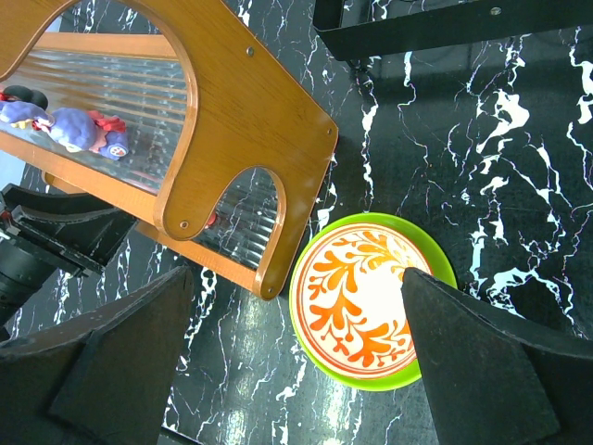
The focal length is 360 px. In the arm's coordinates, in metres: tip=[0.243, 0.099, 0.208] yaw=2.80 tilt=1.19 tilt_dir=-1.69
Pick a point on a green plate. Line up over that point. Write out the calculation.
Green plate: at (443, 269)
Spot straight below the gripper: (409, 299)
Error right in the image ≈ 0.033 m
Error up in the image ≈ 0.020 m
Image right, in the arm's axes = (cos(yaw), sin(yaw)) = (cos(2.80), sin(2.80)) = (-0.942, 0.335)
Image up, in the arm's axes = (-sin(yaw), cos(yaw)) = (-0.335, -0.942)
Move = error right × image right + error up × image up = 0.033 × (-0.942, 0.335) + 0.020 × (-0.335, -0.942) = (-0.038, -0.008) m
Goal = tip + move = (0.243, 0.099) + (-0.038, -0.008) = (0.205, 0.091) m
Length of the move = √((-0.038)² + (-0.008)²) = 0.039 m
Already lined up (within 0.02 m)? 0.039 ≥ 0.02, so no
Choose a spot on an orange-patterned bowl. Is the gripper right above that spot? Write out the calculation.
Orange-patterned bowl: at (346, 305)
Spot straight below the gripper: (409, 299)
Error right in the image ≈ -0.051 m
Error up in the image ≈ -0.004 m
Image right, in the arm's axes = (cos(yaw), sin(yaw)) = (cos(2.80), sin(2.80)) = (-0.942, 0.335)
Image up, in the arm's axes = (-sin(yaw), cos(yaw)) = (-0.335, -0.942)
Move = error right × image right + error up × image up = -0.051 × (-0.942, 0.335) + (-0.004) × (-0.335, -0.942) = (0.049, -0.013) m
Goal = tip + move = (0.243, 0.099) + (0.049, -0.013) = (0.292, 0.086) m
Length of the move = √(0.049² + (-0.013)²) = 0.051 m
Lined up (within 0.02 m)? 0.051 ≥ 0.02, so no
